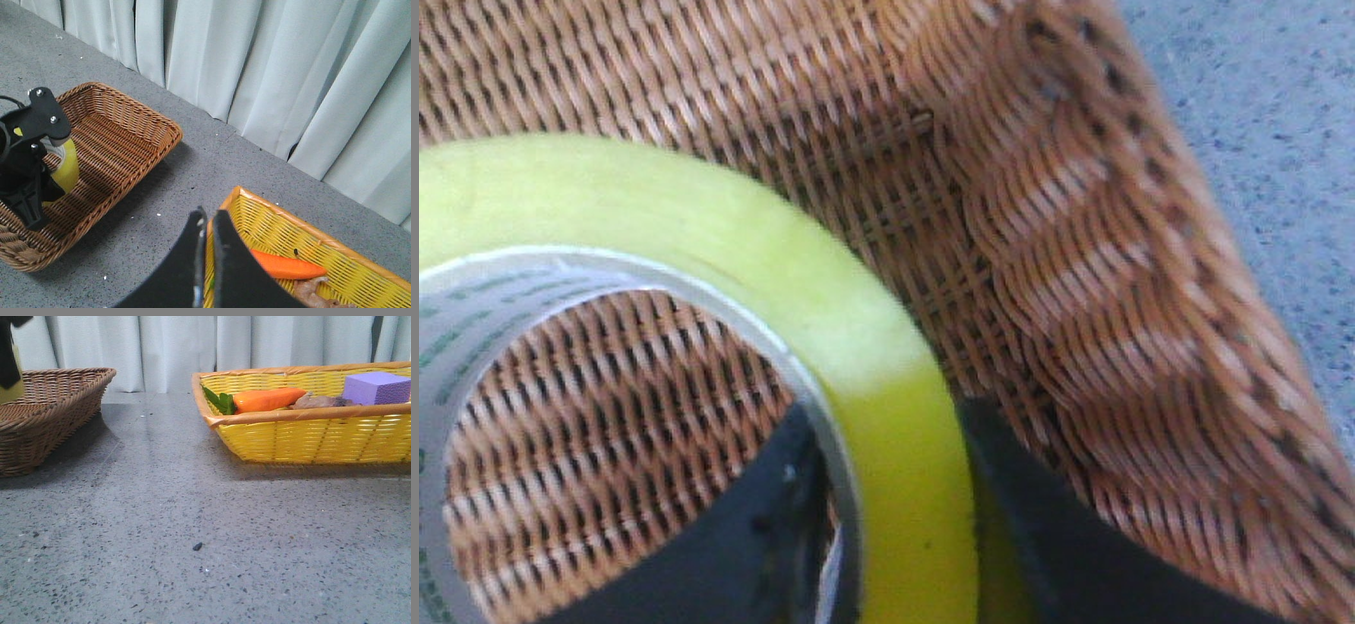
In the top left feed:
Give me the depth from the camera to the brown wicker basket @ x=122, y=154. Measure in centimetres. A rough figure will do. 59 cm.
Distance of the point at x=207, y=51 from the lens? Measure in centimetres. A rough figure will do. 62 cm.
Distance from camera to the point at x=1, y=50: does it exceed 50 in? No.
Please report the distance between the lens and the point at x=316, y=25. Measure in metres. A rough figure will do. 0.47 m.
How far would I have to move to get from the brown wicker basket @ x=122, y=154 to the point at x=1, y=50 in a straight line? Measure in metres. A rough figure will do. 0.46 m.
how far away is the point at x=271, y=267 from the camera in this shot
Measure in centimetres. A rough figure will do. 45 cm.
